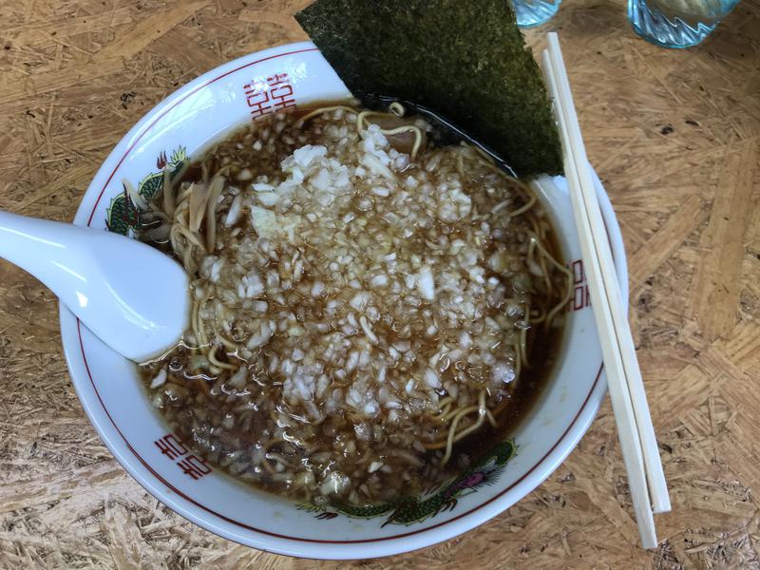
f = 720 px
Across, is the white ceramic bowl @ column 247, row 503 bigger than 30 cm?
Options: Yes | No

No

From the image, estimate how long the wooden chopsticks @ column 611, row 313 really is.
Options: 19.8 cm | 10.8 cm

19.8 cm

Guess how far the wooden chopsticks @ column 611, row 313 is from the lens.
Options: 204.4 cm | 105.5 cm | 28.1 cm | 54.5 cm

28.1 cm

